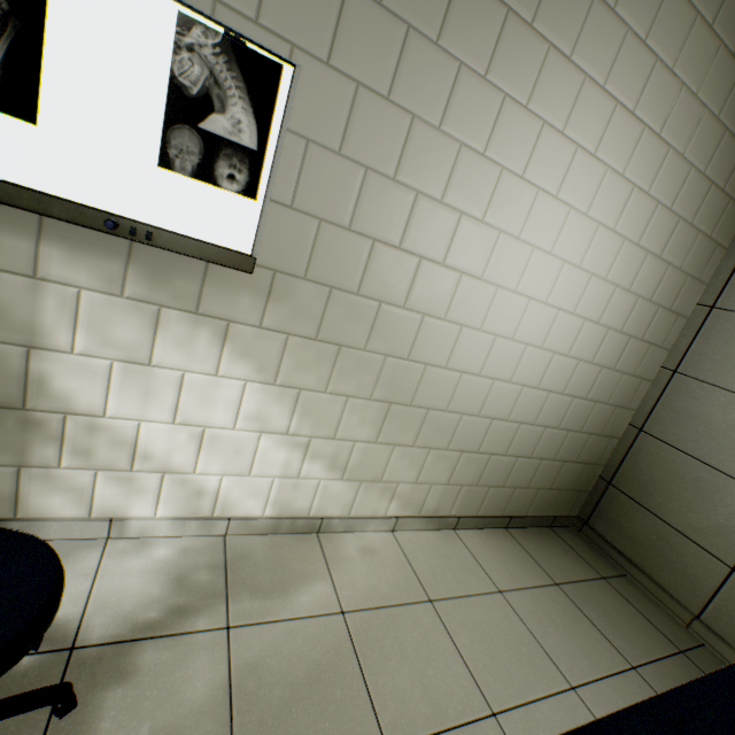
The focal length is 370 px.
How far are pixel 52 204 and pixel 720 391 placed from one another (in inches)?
141

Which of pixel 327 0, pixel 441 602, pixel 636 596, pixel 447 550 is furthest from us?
pixel 636 596

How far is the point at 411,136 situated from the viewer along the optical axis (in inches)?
59.3

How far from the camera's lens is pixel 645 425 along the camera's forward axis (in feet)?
9.06

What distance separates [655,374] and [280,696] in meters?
3.08

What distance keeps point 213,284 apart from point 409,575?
179cm

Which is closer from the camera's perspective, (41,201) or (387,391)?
(41,201)

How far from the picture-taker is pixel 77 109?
41.5 inches

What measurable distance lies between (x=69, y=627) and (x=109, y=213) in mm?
1424

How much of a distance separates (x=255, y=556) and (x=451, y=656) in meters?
1.01

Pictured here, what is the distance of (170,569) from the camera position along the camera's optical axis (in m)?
1.61

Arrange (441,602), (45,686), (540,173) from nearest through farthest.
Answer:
(45,686) < (540,173) < (441,602)

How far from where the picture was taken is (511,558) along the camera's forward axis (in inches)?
96.1

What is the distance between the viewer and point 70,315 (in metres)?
1.31

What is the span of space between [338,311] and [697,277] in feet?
8.42

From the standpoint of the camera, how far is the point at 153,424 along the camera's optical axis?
1558 mm

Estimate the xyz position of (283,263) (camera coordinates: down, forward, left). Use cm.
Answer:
(-43, 151, 35)

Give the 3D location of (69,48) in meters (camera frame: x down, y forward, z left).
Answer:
(-0.87, 1.01, 0.82)

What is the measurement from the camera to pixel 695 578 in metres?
2.37

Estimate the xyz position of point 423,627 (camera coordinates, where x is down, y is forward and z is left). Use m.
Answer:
(1.23, 1.74, -0.26)

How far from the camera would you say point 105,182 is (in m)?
1.13

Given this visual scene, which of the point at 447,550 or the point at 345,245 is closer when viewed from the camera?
the point at 345,245

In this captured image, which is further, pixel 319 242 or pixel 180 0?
pixel 319 242
